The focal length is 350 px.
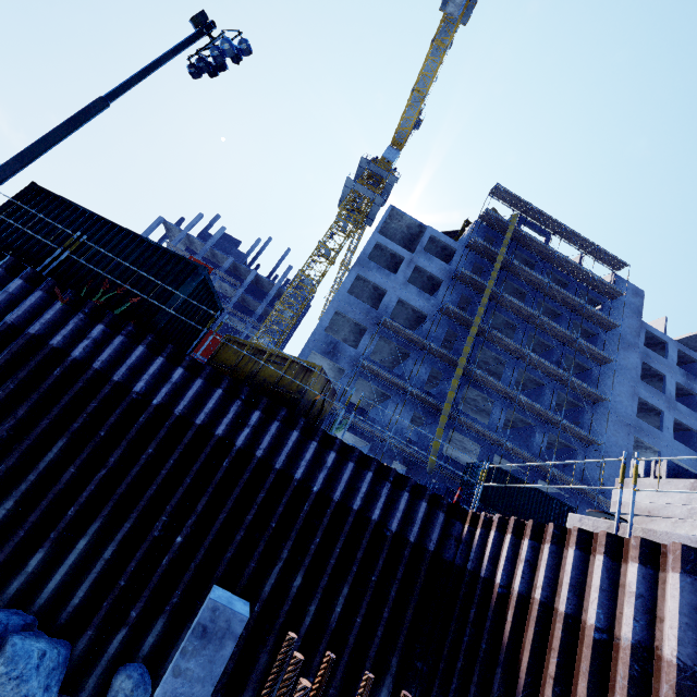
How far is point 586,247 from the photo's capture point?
36.2 meters

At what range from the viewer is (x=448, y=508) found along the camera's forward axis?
8.48m

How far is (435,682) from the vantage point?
686 cm

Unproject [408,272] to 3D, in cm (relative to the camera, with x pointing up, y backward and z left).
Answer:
(660, -3041, -527)

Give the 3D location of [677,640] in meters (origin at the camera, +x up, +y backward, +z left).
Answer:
(-3.23, -3.85, -3.64)

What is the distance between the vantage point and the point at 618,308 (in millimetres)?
35500

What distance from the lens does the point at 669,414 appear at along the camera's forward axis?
106 ft

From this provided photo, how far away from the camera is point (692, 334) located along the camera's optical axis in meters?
38.9

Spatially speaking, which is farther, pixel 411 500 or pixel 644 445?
pixel 644 445

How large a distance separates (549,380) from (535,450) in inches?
255

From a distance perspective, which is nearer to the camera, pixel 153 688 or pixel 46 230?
pixel 153 688

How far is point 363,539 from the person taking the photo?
7715 mm

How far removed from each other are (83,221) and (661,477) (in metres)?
16.6

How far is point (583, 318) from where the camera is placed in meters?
33.4

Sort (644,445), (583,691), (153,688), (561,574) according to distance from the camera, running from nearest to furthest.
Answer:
(583,691) → (561,574) → (153,688) → (644,445)

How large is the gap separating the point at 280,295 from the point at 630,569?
179ft

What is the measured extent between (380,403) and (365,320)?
24.8 ft

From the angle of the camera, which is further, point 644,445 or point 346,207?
point 346,207

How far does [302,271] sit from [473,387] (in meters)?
23.2

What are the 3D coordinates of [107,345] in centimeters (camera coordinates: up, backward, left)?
(6, -780, 540)

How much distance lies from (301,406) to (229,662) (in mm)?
5202

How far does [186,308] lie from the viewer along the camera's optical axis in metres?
10.1

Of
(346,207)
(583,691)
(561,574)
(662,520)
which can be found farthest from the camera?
(346,207)
